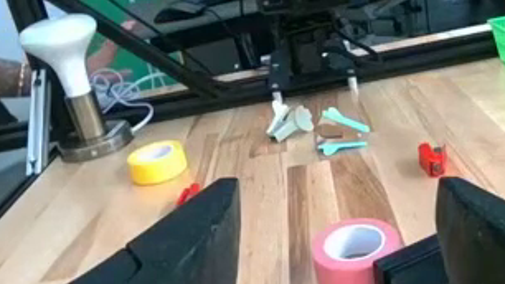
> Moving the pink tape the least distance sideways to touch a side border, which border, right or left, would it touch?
right
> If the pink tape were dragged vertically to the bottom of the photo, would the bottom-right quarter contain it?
yes
